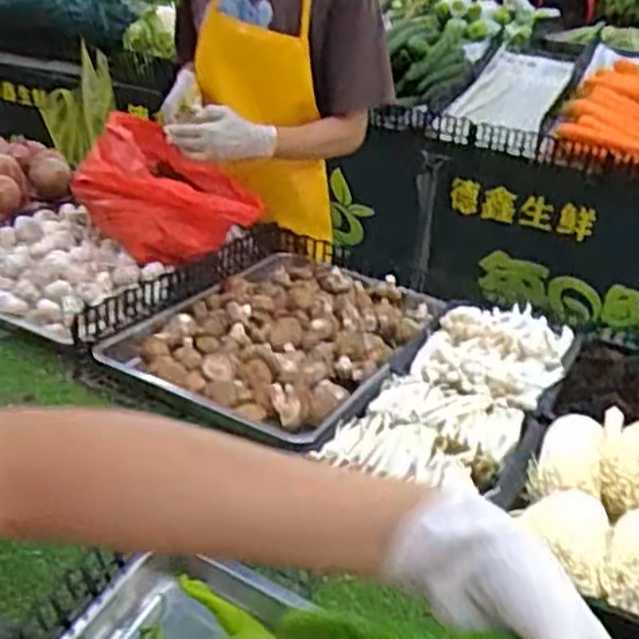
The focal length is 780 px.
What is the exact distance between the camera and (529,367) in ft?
3.946

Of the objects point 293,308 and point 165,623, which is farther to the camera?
point 293,308

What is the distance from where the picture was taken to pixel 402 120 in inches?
81.68

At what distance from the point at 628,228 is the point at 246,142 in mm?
1050

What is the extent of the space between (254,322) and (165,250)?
19.3 centimetres

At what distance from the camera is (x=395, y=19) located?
7.870 ft

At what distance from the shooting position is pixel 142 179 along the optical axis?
1.305 meters

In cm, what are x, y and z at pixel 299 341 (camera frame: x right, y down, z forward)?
(-3.3, 3.8, 128.1)

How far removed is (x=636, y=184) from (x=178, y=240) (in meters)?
1.127

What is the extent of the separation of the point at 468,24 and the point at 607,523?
196.1cm

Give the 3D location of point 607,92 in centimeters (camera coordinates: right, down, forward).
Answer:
(69.0, -54.1, 197.5)

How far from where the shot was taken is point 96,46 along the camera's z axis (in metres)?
2.283

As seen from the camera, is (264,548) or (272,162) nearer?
(264,548)

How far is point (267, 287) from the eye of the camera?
1380 mm

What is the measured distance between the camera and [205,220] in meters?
1.334

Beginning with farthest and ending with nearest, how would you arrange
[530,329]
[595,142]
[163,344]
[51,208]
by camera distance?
[595,142] → [51,208] → [530,329] → [163,344]

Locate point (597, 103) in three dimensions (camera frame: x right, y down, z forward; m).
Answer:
(0.665, -0.514, 1.965)

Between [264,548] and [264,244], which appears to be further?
[264,244]

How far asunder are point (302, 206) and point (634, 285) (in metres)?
0.907

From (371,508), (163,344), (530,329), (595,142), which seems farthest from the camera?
(595,142)

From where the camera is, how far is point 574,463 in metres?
1.002

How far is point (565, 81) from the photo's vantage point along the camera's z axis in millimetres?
2120

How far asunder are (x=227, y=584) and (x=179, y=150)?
0.795m
